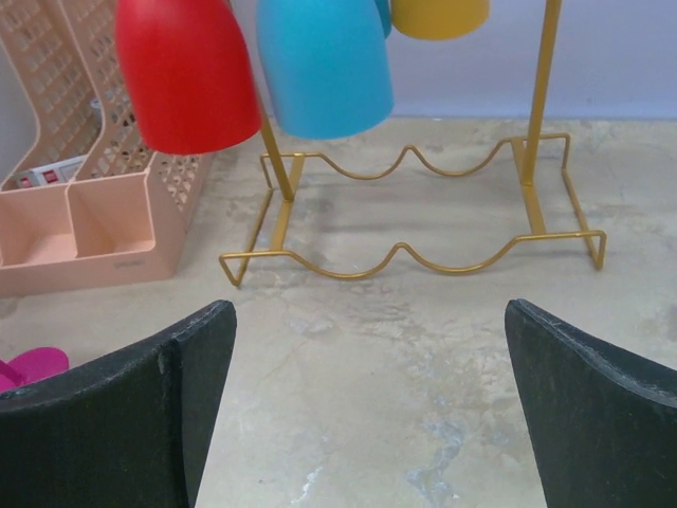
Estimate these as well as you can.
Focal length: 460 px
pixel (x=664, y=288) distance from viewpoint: 14.4 in.
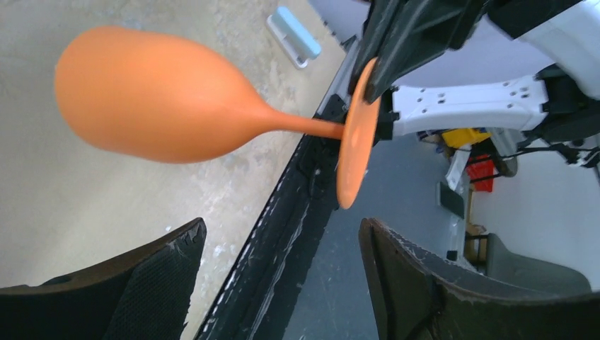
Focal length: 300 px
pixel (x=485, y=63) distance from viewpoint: 24.9 in.
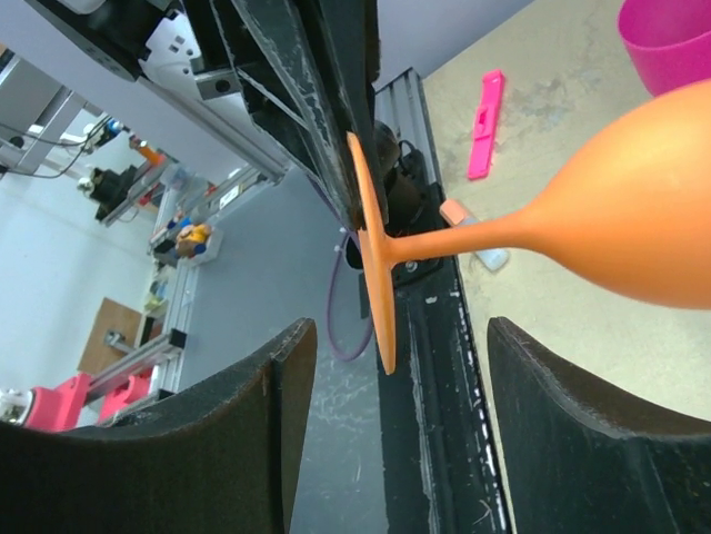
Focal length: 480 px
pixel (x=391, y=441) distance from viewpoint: 18.2 in.
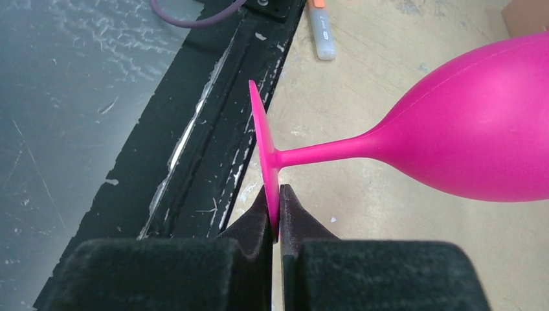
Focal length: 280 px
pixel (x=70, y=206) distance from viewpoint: 9.2 in.
